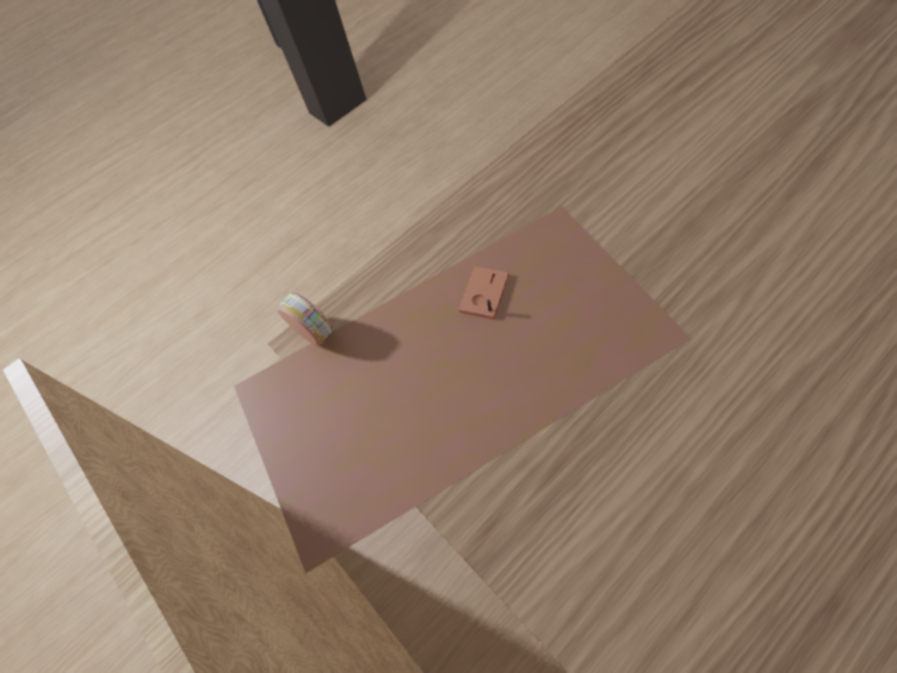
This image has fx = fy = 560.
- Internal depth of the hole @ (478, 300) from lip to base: 0.5 centimetres
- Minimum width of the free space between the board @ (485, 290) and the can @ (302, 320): 19.5 centimetres
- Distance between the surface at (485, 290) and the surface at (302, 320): 27.9 centimetres
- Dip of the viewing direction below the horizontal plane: 59°
